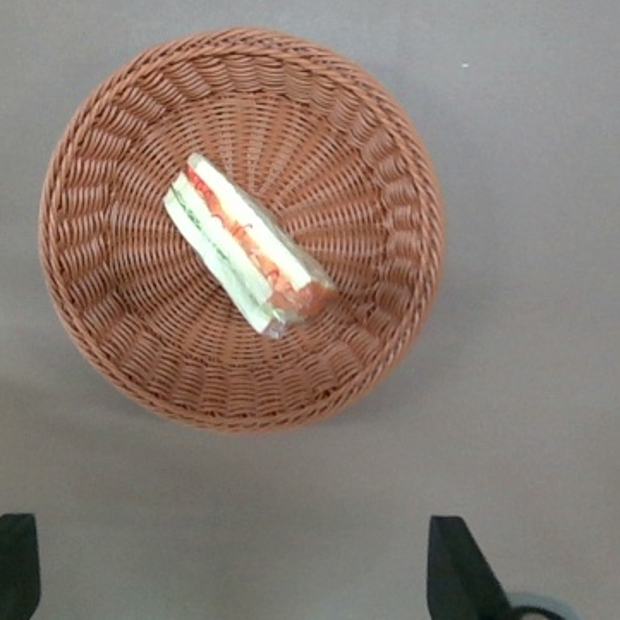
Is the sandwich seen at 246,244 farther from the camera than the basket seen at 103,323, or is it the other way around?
basket

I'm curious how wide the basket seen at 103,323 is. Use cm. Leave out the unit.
29.0

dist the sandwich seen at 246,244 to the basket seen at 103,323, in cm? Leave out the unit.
15.1

